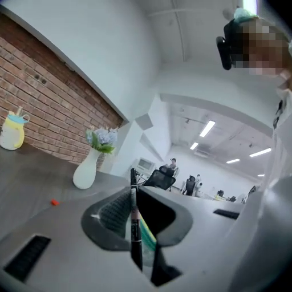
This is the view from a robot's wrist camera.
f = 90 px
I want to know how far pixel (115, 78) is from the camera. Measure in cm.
77.9 cm.
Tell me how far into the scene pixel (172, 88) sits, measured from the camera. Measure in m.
1.363 m.
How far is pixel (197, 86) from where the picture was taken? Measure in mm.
1231 mm.
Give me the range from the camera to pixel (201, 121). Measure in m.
3.109 m.
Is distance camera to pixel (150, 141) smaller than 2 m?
No.
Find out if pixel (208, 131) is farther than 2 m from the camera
Yes.
